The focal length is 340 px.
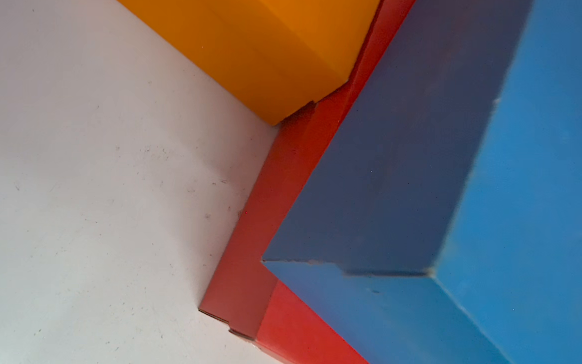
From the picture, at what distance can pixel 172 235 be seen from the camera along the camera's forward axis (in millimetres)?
292

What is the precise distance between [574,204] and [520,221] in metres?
0.044

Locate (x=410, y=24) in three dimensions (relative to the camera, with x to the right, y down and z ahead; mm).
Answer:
(92, -118, 300)

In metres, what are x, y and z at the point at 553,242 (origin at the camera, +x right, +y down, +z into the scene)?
(0.104, 0.024, 0.157)

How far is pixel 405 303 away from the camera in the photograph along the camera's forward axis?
0.138 m

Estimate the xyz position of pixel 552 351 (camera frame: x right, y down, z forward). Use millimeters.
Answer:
(97, 61, 145)

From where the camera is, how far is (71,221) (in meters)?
0.245

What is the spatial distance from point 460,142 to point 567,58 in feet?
0.283

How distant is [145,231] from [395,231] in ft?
0.722

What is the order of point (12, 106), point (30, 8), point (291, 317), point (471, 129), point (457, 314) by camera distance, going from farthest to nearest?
point (30, 8), point (12, 106), point (291, 317), point (471, 129), point (457, 314)

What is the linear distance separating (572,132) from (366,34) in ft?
0.566

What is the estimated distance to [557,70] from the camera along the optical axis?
0.185 metres

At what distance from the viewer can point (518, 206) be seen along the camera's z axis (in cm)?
14.7

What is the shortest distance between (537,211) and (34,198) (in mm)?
310

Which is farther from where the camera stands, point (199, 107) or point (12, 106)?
point (199, 107)

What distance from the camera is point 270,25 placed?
26.2 cm

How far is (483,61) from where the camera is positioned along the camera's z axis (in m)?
0.180

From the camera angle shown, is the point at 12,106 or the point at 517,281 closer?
the point at 517,281

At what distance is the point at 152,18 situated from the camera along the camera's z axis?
0.990ft

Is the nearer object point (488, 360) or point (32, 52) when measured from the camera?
point (488, 360)

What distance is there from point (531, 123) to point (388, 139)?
0.189ft

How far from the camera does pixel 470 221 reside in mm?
130

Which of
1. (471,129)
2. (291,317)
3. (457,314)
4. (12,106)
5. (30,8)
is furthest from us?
(30,8)
